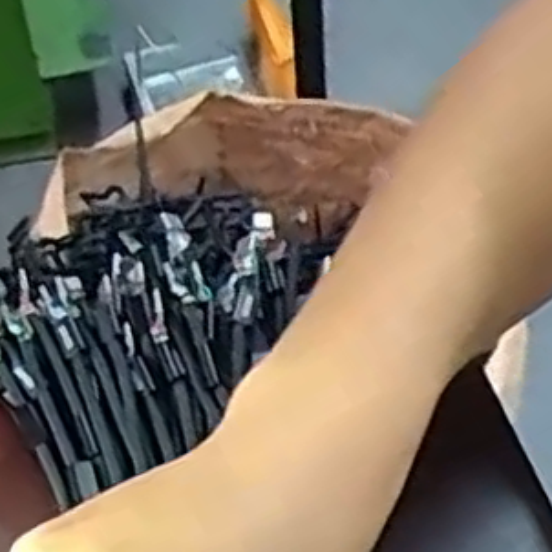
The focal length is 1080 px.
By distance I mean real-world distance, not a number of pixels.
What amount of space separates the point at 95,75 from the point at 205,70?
0.298 metres

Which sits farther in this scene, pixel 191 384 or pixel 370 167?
pixel 370 167

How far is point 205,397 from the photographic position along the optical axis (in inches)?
13.77

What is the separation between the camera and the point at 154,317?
386 millimetres

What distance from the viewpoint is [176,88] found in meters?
2.505

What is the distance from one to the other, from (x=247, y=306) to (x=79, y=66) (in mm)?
1959

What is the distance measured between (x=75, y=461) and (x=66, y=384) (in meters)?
0.038

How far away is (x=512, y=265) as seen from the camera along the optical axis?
0.323 m

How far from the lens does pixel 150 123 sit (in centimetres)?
82.1

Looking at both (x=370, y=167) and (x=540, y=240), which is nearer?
(x=540, y=240)

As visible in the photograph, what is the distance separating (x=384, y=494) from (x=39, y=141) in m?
2.160

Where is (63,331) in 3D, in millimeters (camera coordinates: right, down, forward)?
(-76, 20, 382)

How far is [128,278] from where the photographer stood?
409mm

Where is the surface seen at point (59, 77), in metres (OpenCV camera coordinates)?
(-0.444, -0.405, 2.231)

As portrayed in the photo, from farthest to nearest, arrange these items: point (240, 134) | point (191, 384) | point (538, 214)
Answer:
point (240, 134), point (191, 384), point (538, 214)

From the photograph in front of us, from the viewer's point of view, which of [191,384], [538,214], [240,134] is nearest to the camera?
[538,214]

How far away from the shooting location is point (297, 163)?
0.883m

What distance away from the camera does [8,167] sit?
2.293 m

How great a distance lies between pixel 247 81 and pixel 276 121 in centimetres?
166.2

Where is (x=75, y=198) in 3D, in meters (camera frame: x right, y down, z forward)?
(-0.155, -0.060, 0.837)

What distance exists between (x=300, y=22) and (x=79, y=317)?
945 mm

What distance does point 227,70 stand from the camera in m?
2.460
